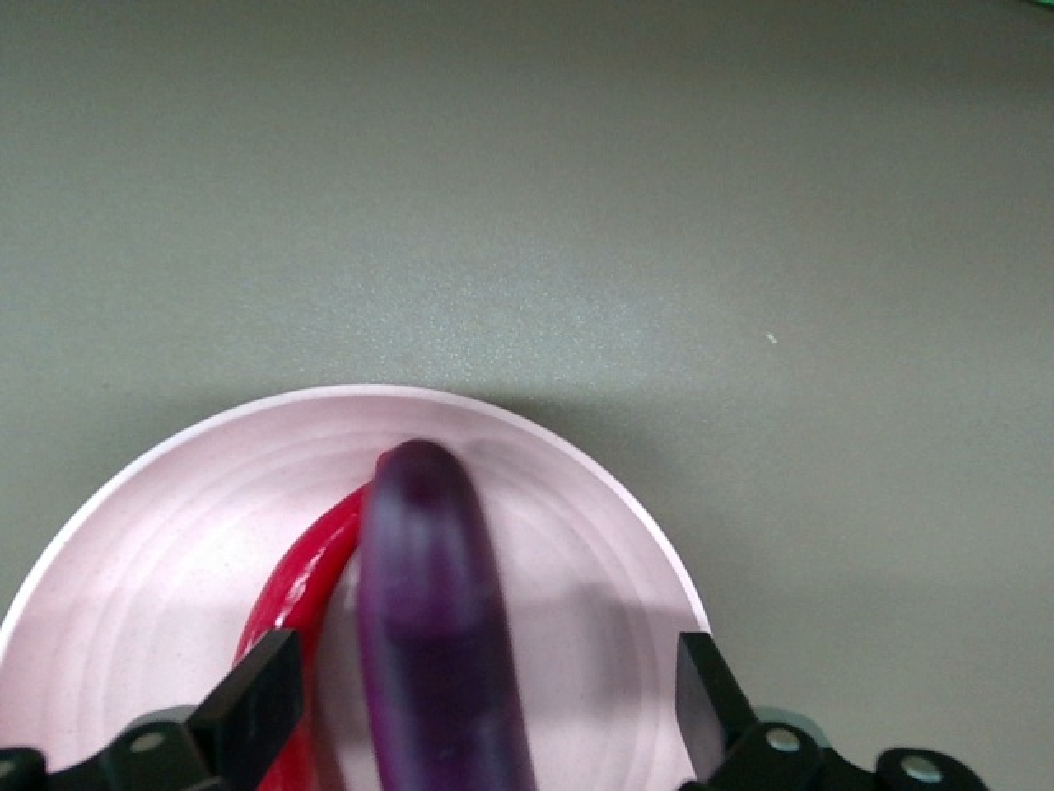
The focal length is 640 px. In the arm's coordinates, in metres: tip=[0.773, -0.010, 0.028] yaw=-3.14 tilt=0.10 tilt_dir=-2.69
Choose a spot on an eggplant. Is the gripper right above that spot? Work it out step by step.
Eggplant: pixel (437, 625)
Going straight down, the gripper lands at: (492, 643)
Offset right in the picture ~ -0.014 m
Offset up in the picture ~ 0.007 m
Picture right, in the arm's axes = (cos(yaw), sin(yaw)) = (cos(-3.14), sin(-3.14)) = (-1.000, -0.002)
Picture up, in the arm's axes = (-sin(yaw), cos(yaw)) = (0.002, -1.000)
Move = offset right * picture right + offset up * picture up = -0.014 * (-1.000, -0.002) + 0.007 * (0.002, -1.000) = (0.014, -0.007) m
New position = tip + move = (0.773, -0.010) + (0.014, -0.007) = (0.787, -0.017) m
Distance to move = sqrt(0.014**2 + (-0.007)**2) = 0.016 m
Lined up (within 0.02 m)? 0.016 < 0.02, so yes
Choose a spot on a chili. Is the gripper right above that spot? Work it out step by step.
Chili: pixel (305, 579)
Going straight down, the gripper lands at: (492, 643)
Offset right in the picture ~ -0.052 m
Offset up in the picture ~ 0.013 m
Picture right, in the arm's axes = (cos(yaw), sin(yaw)) = (cos(-3.14), sin(-3.14)) = (-1.000, -0.002)
Picture up, in the arm's axes = (-sin(yaw), cos(yaw)) = (0.002, -1.000)
Move = offset right * picture right + offset up * picture up = -0.052 * (-1.000, -0.002) + 0.013 * (0.002, -1.000) = (0.052, -0.013) m
New position = tip + move = (0.773, -0.010) + (0.052, -0.013) = (0.825, -0.023) m
Distance to move = sqrt(0.052**2 + (-0.013)**2) = 0.054 m
Lined up (within 0.02 m)? 0.054 >= 0.02, so no
